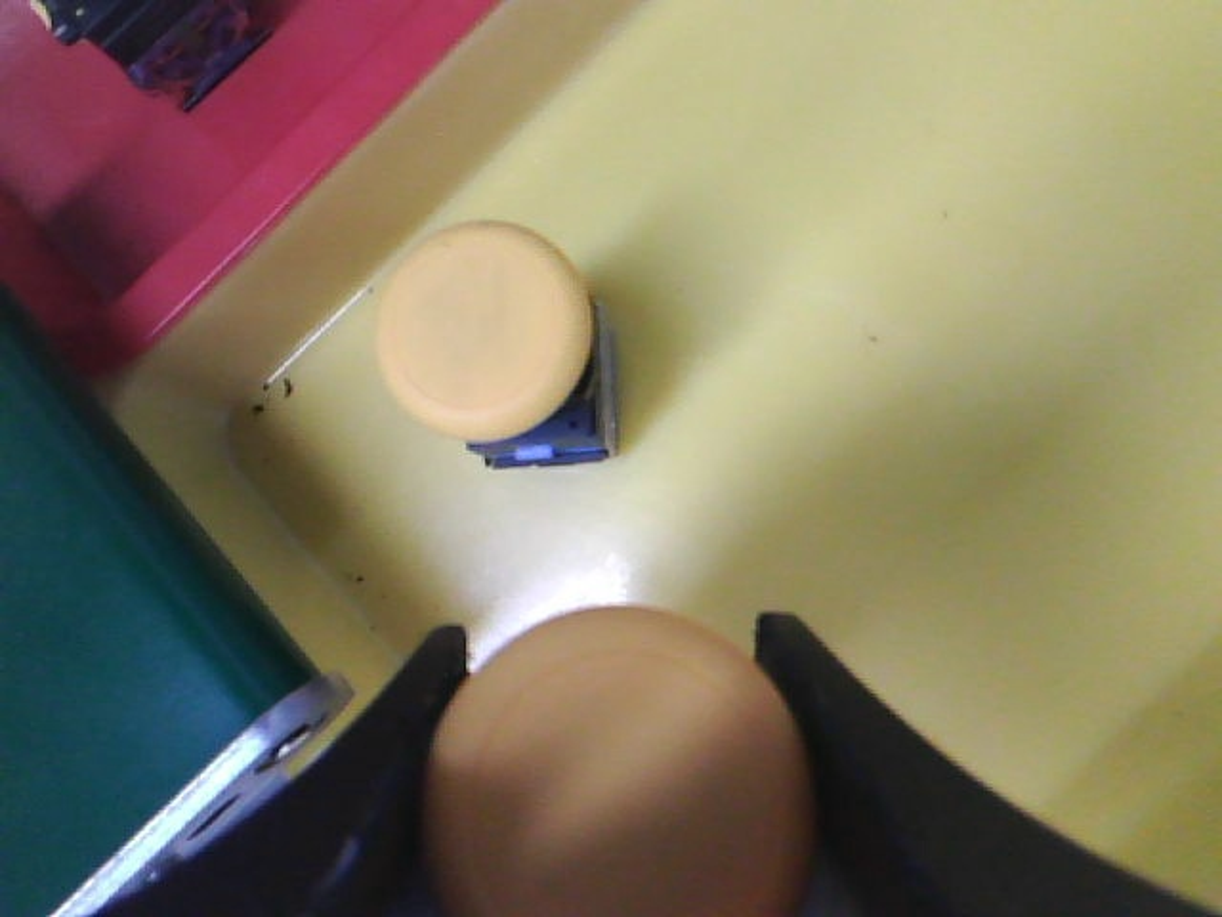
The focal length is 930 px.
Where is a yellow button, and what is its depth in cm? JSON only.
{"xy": [485, 316], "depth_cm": 15.6}
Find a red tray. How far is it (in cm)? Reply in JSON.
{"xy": [134, 199], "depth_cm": 25.2}
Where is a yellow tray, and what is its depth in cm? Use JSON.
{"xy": [898, 247], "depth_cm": 22.2}
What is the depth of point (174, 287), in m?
0.214
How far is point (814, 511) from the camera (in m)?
0.217
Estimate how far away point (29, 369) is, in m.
0.180
